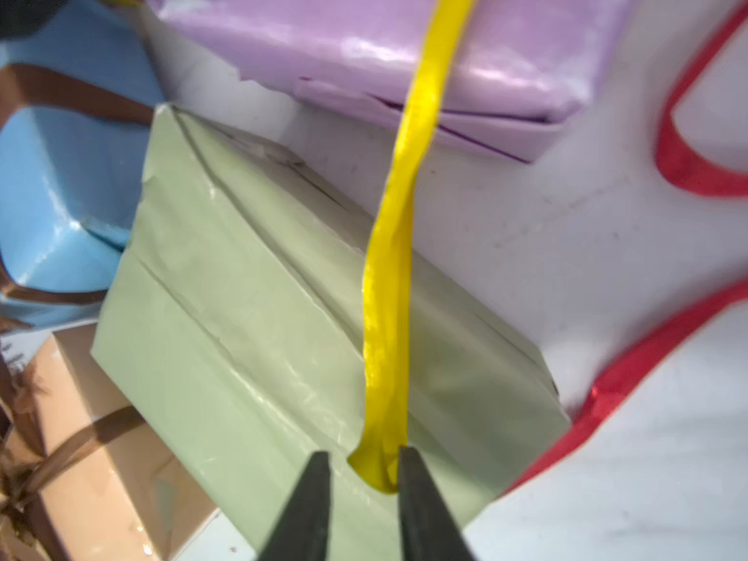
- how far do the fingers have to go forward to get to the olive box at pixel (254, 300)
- The olive box at pixel (254, 300): 0.041m.
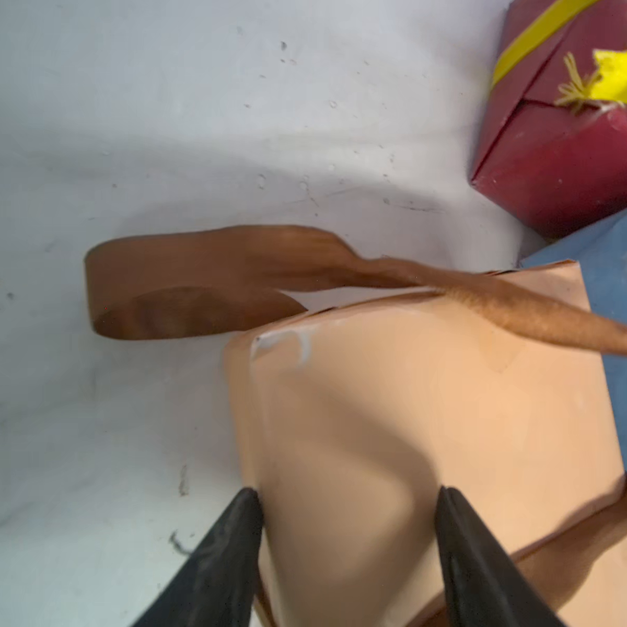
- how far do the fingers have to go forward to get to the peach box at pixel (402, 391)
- The peach box at pixel (402, 391): 0.012m.
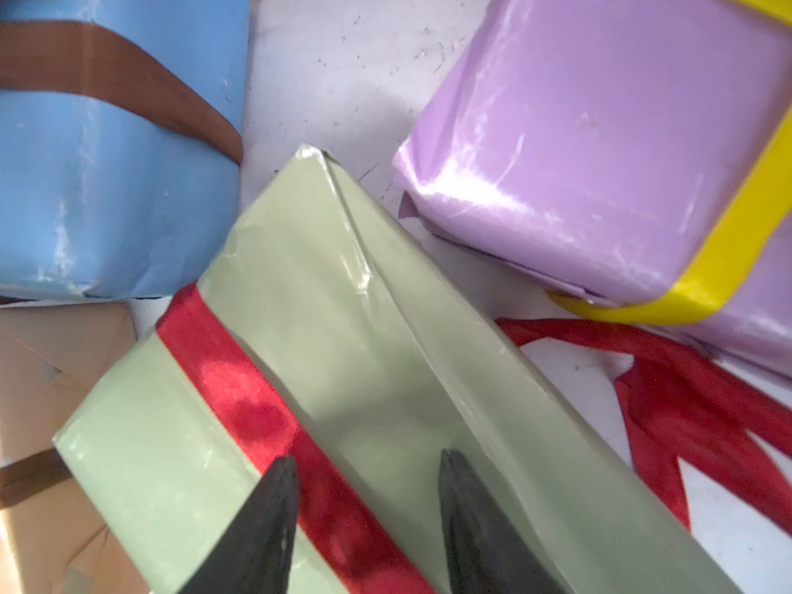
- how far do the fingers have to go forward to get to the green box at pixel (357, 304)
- The green box at pixel (357, 304): 0.019m.
